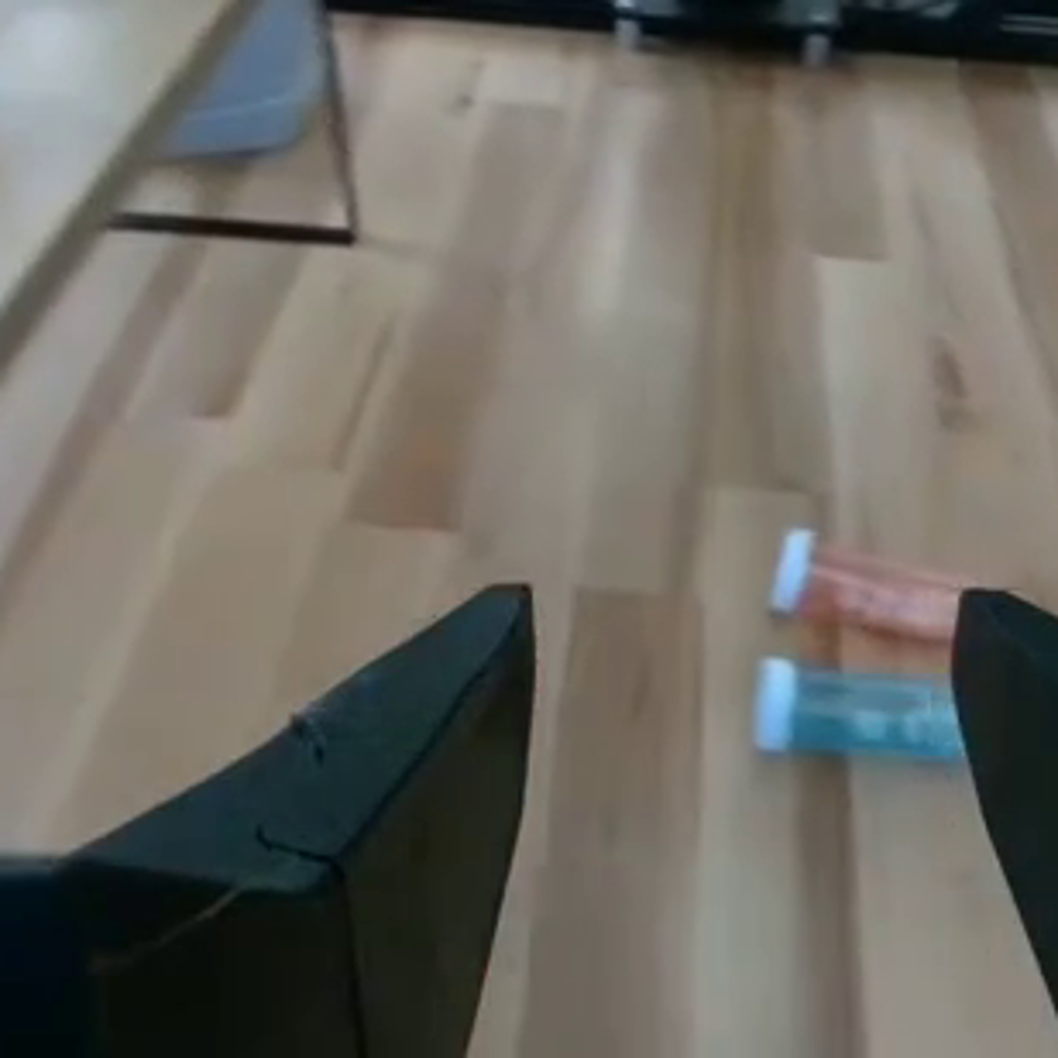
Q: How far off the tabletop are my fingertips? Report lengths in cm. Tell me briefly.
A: The drop is 20.7 cm.
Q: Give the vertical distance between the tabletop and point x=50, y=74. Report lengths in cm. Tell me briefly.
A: Its height is 14.5 cm.
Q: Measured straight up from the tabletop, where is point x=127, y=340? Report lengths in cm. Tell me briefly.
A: It's 0.0 cm up.
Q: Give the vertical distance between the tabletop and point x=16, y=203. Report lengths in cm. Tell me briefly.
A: Its height is 14.5 cm.
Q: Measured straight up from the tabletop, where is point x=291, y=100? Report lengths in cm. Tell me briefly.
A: Its height is 2.1 cm.
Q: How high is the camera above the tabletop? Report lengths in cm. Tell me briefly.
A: The camera is at 29.9 cm.
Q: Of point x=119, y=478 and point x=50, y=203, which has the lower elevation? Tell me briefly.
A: It's point x=119, y=478.
